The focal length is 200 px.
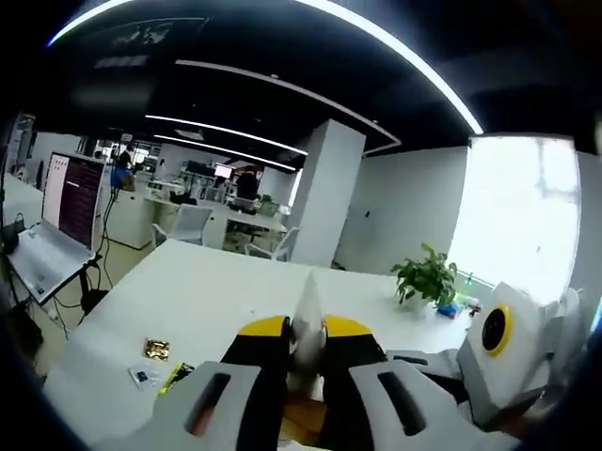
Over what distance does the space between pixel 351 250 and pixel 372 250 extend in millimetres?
603

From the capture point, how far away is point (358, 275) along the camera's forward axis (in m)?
1.360

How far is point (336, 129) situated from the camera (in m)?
3.042

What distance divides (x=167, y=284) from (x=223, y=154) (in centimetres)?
582.8

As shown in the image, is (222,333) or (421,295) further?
(421,295)

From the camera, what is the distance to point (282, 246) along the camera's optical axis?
2.053 metres

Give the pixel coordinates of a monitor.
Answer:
[77, 187]

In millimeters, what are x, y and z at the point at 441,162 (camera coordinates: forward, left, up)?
(2394, -2077, 966)

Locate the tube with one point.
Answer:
(308, 303)

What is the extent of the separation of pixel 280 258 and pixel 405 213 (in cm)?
210.1

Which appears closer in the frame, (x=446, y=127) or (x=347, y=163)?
(x=446, y=127)

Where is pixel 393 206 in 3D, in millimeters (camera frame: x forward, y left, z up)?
(3220, -1545, 338)

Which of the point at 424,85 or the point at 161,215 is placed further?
the point at 161,215

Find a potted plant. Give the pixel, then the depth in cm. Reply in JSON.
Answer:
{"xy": [428, 275], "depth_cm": 83.4}

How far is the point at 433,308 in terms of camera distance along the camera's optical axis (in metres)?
0.978

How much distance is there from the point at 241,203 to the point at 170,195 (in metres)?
1.537

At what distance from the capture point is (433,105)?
182.3 cm

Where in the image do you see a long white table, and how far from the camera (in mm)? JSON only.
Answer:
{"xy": [216, 291], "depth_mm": 656}

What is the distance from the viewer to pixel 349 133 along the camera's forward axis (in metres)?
3.117

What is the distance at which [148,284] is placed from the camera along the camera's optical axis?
50.8 centimetres

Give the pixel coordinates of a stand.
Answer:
(42, 253)

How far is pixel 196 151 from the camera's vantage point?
16.860 feet
